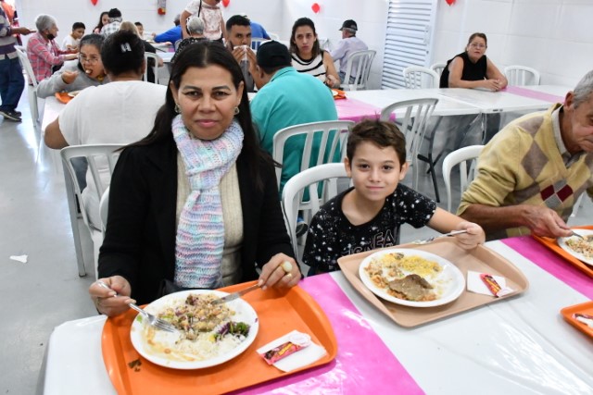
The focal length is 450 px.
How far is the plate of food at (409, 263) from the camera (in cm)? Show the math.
Endpoints: (359, 277), (465, 277)
Real size ≈ 27.7 cm
Size in the image = 465 - 359 = 106 px
Distance = focal length * real size / size in the image = 450 * 27.7 / 106 = 117.6 cm
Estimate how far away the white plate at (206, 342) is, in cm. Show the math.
Endpoints: (130, 328), (259, 328)
Real size ≈ 26.7 cm
Size in the image = 259 - 130 = 129 px
Distance = focal length * real size / size in the image = 450 * 26.7 / 129 = 93.1 cm
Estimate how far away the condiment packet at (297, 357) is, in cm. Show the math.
Endpoints: (257, 350), (326, 354)
Real size ≈ 13.9 cm
Size in the image = sqrt((326 - 257)^2 + (354 - 350)^2) = 69 px
Distance = focal length * real size / size in the image = 450 * 13.9 / 69 = 90.7 cm
